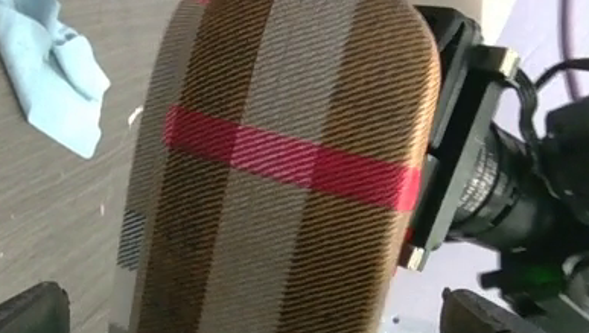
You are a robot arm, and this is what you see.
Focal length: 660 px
the spot at pixel (451, 326) or the spot at pixel (96, 29) nearer to camera
the spot at pixel (451, 326)

Tell me the distance between the camera and the spot at pixel (321, 58). A rough figure will do.
~5 inches

Tell me if the spot at pixel (19, 160) is farther away than the spot at pixel (445, 44). Return a boolean.
true

What's the depth of the spot at pixel (573, 52) in this frame? A rough figure will do.
~28 inches

Based on this photo, what's the distance between the spot at pixel (321, 58) and the spot at pixel (573, 52)? A rough figure will do.
~26 inches

